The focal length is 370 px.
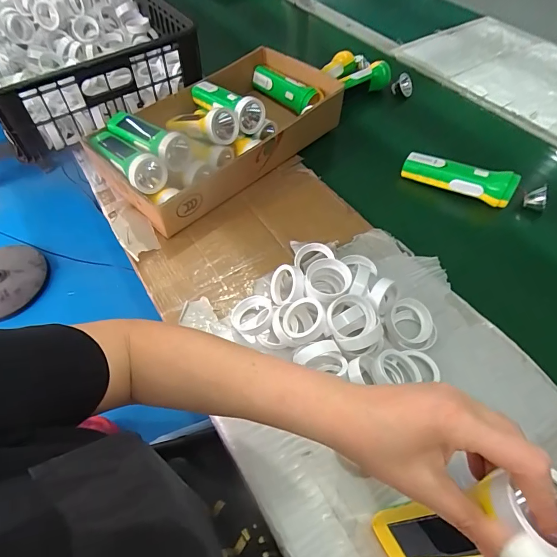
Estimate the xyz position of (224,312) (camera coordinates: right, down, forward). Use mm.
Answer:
(-73, 45, 473)

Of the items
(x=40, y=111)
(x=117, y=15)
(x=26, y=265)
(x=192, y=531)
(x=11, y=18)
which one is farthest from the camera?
(x=26, y=265)

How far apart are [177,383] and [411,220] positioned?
54.2 cm

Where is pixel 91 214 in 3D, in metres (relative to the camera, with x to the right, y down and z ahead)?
(-0.940, -0.318, 1.762)

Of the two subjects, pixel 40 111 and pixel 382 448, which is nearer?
pixel 382 448

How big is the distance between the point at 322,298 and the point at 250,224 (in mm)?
193

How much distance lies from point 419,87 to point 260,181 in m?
0.460

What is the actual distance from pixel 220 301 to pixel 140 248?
0.149 metres

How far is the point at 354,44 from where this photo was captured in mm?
1075

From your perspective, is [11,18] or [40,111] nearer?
[40,111]

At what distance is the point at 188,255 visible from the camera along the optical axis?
0.536 meters

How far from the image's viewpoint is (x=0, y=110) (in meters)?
0.556

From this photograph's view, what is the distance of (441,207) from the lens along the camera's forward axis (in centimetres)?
65.4

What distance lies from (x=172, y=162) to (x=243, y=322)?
0.883 ft

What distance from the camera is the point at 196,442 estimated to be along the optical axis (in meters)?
0.511

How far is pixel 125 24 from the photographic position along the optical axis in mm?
817

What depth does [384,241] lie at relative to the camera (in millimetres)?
549

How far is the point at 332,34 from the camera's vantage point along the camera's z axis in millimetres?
1102

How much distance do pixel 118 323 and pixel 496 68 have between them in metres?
0.947

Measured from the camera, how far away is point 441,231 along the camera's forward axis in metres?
0.667

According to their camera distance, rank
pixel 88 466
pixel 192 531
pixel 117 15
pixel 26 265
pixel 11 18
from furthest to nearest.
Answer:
1. pixel 26 265
2. pixel 117 15
3. pixel 11 18
4. pixel 192 531
5. pixel 88 466

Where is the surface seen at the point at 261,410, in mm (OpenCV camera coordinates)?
(-14, 102, 276)

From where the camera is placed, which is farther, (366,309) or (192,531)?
(366,309)
